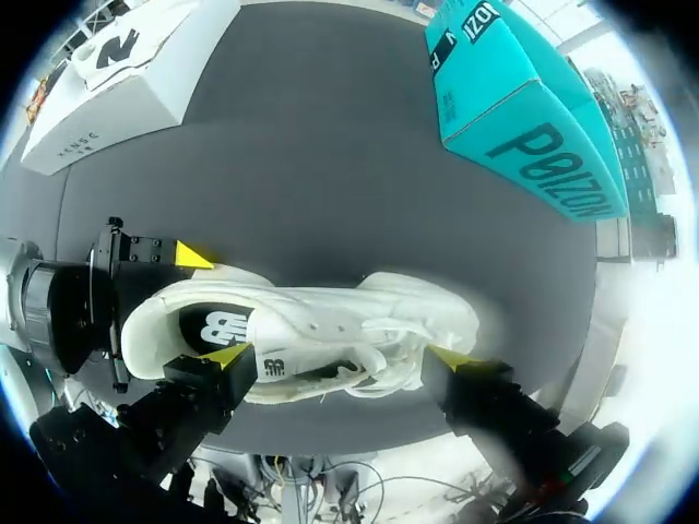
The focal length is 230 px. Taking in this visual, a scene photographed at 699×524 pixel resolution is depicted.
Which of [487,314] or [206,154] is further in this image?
[487,314]

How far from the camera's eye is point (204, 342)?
0.158m

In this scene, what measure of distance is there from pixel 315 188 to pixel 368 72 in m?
0.179

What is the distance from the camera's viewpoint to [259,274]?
203mm

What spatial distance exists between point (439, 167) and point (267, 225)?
199 mm

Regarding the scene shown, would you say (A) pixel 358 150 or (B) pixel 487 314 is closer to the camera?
(A) pixel 358 150

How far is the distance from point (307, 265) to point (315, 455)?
0.248 m

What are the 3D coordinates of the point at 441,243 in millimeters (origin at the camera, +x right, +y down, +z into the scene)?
(109, -21, 235)

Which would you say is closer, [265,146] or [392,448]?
[265,146]

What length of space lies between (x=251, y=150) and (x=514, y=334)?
42.3 cm

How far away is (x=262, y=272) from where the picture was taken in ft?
0.669

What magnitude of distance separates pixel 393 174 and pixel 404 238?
0.068 m

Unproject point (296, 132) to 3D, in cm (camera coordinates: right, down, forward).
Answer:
(-4.6, -13.3, 20.4)

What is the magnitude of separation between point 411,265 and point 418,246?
22 mm

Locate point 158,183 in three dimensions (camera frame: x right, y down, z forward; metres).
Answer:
(-0.197, -0.086, 0.179)

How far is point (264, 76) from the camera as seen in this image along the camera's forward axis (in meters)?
0.194

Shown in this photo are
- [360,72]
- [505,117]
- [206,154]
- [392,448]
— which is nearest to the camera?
[505,117]

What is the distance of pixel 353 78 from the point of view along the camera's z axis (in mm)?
212

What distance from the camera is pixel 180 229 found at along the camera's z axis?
0.614ft

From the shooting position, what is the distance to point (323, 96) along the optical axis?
0.207 m

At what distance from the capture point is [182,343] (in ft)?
0.494

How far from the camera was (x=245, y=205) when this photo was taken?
0.199m

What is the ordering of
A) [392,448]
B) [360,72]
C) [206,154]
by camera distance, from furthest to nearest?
[392,448] → [360,72] → [206,154]
